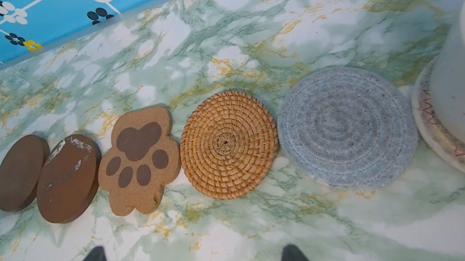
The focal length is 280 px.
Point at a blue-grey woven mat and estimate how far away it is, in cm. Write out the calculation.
Location: (342, 126)
Opposite edges: (321, 182), (376, 73)
Size in pixels = sqrt((376 - 321)^2 + (182 - 73)^2) = 122 px
Real size ≈ 10.2 cm
Depth = focal length * real size / size in pixels = 280 * 10.2 / 122 = 23.4 cm
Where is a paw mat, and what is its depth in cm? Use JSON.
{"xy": [138, 161], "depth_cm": 33.2}
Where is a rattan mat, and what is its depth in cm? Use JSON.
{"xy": [228, 144], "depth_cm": 28.8}
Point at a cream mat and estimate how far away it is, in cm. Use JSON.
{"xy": [463, 156], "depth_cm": 19.7}
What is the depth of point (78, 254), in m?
0.330
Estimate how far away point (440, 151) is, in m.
0.205
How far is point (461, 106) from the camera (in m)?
0.164
